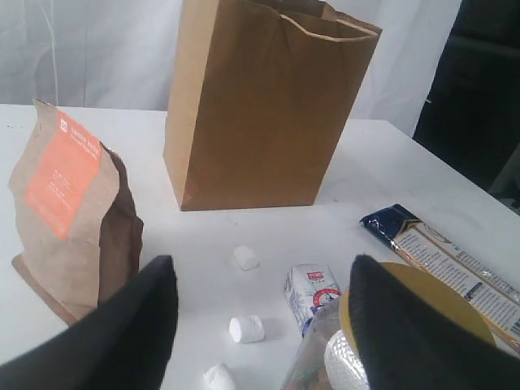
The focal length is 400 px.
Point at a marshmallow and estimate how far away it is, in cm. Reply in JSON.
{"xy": [246, 329], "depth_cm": 38.8}
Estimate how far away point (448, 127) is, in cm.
241.7
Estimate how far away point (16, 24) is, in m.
0.690
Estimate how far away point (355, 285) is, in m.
0.113
